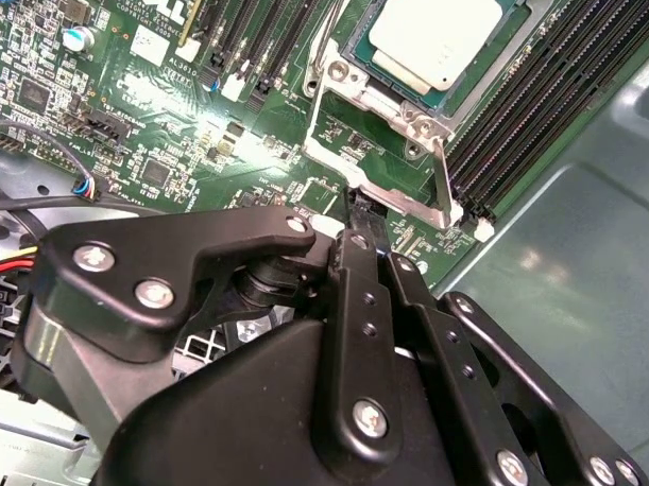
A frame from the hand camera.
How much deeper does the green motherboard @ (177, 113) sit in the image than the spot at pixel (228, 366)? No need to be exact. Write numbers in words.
one hundred eighteen millimetres
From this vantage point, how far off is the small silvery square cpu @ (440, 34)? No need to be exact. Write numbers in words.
one hundred sixty-six millimetres
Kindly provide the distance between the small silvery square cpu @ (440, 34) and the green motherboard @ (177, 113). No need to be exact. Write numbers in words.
one hundred seventeen millimetres
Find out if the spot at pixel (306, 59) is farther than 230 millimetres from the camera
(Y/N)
N
